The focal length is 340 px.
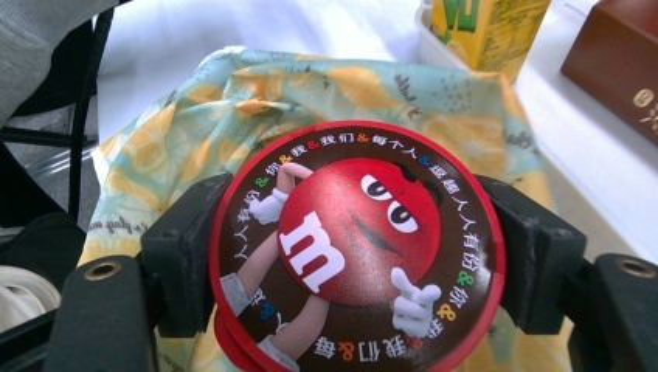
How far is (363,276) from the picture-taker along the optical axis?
0.239 feet

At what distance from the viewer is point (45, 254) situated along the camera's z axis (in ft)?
1.04

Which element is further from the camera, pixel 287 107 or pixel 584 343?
pixel 287 107

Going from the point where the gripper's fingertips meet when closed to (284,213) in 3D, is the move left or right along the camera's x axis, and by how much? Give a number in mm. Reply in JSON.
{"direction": "left", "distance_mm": 19}

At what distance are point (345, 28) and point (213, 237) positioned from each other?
0.29m

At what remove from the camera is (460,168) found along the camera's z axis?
3.30 inches

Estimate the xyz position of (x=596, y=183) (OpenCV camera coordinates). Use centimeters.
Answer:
(16.0, -0.1, 20.0)

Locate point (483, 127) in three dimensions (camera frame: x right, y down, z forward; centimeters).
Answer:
(6.0, -2.2, 12.9)

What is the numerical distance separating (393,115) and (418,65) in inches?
1.63

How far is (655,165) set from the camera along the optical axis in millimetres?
199

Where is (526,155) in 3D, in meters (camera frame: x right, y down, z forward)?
(0.064, -0.010, 0.109)

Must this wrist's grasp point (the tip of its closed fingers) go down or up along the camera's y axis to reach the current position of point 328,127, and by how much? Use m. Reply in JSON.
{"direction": "up", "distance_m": 0.022}

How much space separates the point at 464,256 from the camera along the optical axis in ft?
0.24

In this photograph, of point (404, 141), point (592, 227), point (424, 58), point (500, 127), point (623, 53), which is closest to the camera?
point (404, 141)

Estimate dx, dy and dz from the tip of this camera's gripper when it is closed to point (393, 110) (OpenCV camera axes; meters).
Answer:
(0.025, -0.046, 0.063)

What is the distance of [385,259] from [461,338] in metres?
0.02

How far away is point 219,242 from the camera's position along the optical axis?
0.256 feet

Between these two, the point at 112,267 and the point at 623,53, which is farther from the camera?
the point at 623,53

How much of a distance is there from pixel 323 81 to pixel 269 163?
112 mm

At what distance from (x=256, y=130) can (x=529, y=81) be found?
0.655ft

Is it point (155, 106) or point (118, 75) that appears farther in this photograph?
point (118, 75)

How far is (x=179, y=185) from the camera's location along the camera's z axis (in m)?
0.21

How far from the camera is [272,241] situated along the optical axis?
78 millimetres

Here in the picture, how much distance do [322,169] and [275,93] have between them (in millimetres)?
140

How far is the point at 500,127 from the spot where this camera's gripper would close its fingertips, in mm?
59

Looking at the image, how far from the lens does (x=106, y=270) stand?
0.214 feet

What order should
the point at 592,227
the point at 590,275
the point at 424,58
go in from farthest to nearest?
the point at 424,58
the point at 592,227
the point at 590,275
